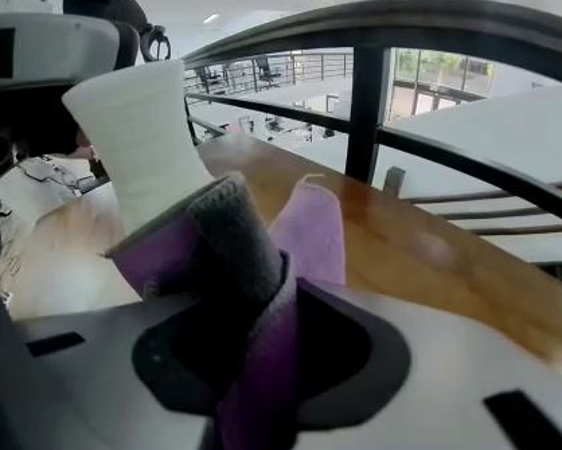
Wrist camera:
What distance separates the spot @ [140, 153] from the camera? Around 8.4 cm.
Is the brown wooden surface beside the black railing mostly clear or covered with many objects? The brown wooden surface beside the railing is mostly clear.
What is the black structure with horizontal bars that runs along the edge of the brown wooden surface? A railing
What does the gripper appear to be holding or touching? Purple and grey fabric-like material
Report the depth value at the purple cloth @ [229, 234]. Around 7.7 cm.
